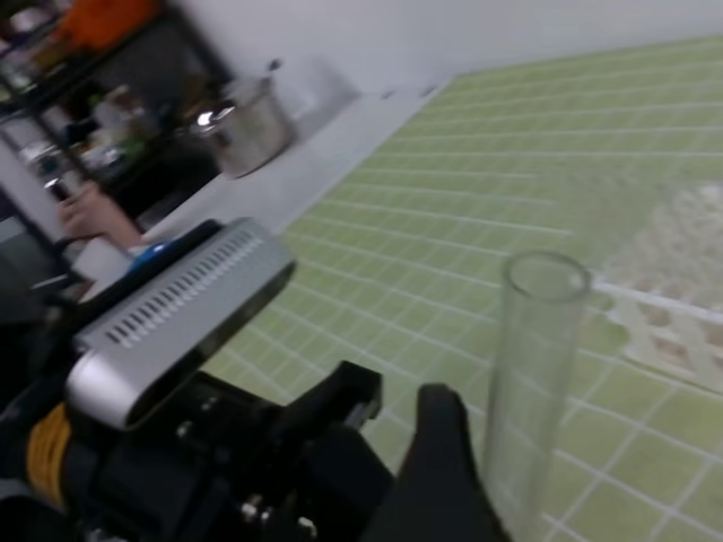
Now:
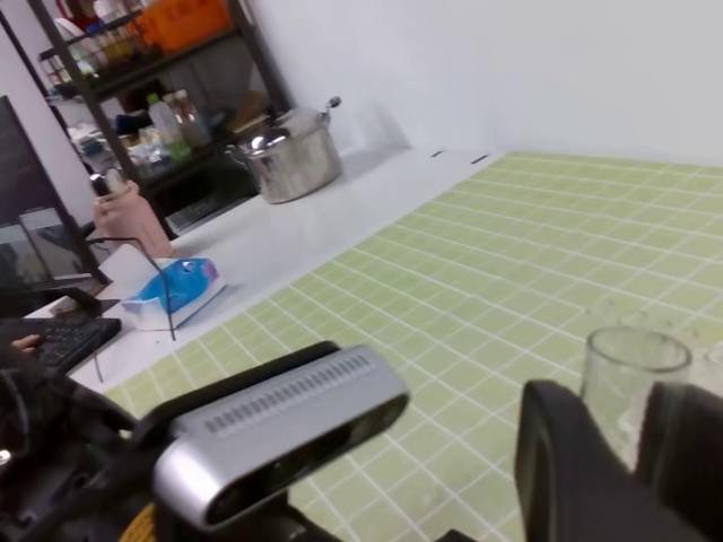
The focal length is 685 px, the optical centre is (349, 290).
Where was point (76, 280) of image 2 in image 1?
[56, 286]
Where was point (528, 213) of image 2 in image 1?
[483, 128]
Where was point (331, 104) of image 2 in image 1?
[271, 67]
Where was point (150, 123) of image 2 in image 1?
[99, 126]
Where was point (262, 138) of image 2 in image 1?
[208, 113]
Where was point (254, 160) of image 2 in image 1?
[206, 138]
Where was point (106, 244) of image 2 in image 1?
[77, 245]
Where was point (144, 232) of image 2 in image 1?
[111, 227]
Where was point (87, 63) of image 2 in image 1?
[21, 76]
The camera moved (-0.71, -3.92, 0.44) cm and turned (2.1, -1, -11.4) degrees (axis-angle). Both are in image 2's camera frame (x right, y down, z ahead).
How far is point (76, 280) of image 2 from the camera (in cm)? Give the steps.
Match in image 1: (56, 286)
Lens distortion: small
Corrected for the turn = (56, 286) rotated by (-2.1, 1, 11.4) degrees = (74, 255)
Parallax in y = 255 - 280 = -25 px
Pixels from centre = 255 - 290 = -35 px
Depth = (focal length * move down - pixels from centre * move ahead) / parallax = (685 * (-3.92) - (-35) * 0.44) / (-25) = (-2685.2 - (-15.4)) / (-25) = -2669.8 / (-25) = 106.8 cm
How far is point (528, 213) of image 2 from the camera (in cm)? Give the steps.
Match in image 1: (483, 128)
Lens distortion: small
Corrected for the turn = (483, 128) rotated by (-2.1, 1, 11.4) degrees = (521, 184)
Parallax in y = 184 - 213 = -29 px
Pixels from centre = 184 - 290 = -106 px
Depth = (focal length * move down - pixels from centre * move ahead) / parallax = (685 * (-3.92) - (-106) * 0.44) / (-29) = (-2685.2 - (-46.64)) / (-29) = -2638.56 / (-29) = 91.0 cm
